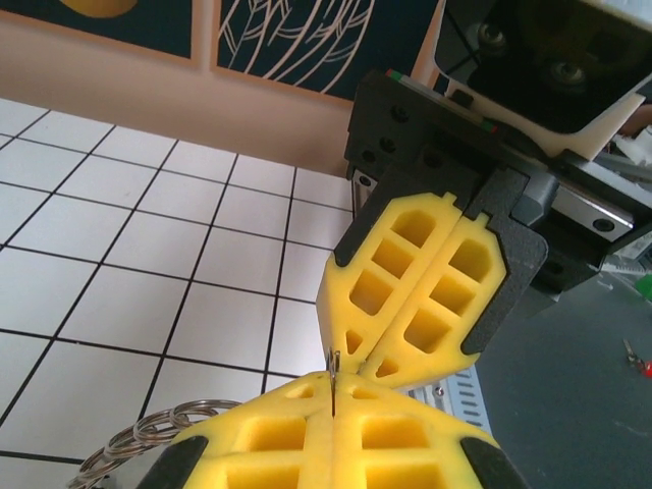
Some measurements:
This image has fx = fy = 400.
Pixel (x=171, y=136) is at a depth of 72.1 cm.
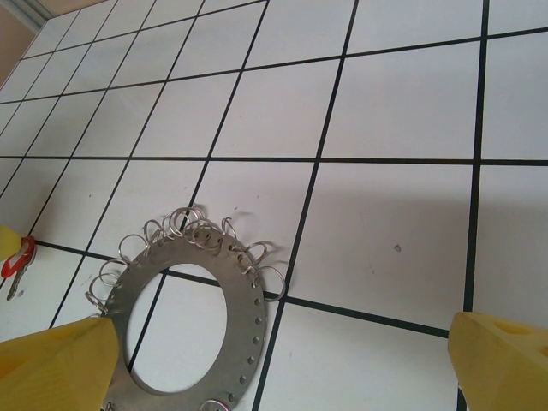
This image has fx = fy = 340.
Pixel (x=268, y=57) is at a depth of 31.7 cm.
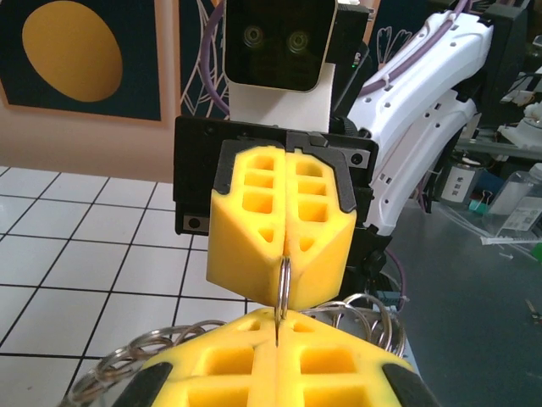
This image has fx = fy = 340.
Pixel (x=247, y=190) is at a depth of 11.4 cm.
